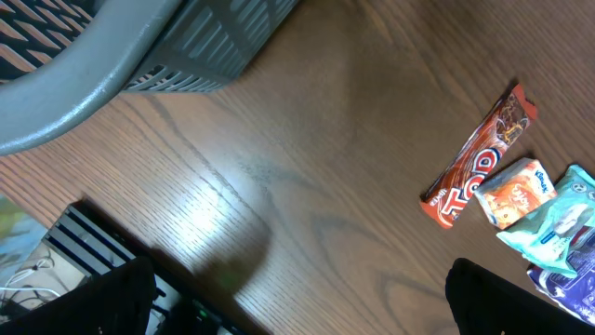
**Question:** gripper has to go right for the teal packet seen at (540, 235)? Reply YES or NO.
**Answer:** YES

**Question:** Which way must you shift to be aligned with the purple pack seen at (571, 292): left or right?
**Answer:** right

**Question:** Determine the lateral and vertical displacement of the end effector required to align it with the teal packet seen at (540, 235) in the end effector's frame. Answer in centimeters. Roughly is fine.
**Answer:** 27 right and 14 down

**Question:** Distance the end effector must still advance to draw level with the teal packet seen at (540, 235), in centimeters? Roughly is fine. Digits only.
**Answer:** 20

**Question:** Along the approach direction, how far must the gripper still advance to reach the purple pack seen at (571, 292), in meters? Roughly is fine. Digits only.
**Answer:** 0.17

